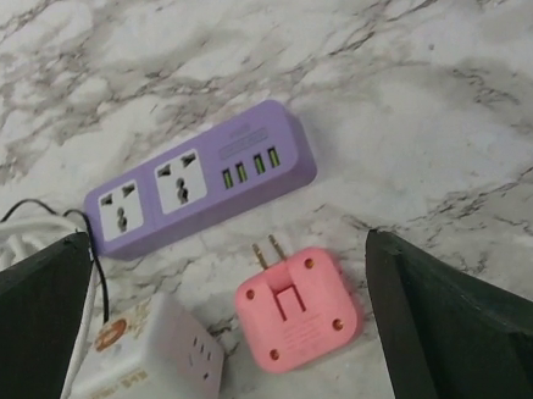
(1) Sliding the white plug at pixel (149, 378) straight sideways out of the frame, which way is the longer trip, right or left?
Solution: Right
(2) Is a rightward sweep from the image centre the one that risks meeting the white plug?
Solution: No
(3) If the photo were a map with north at the top, would the pink adapter be north of the purple power strip?
Solution: No
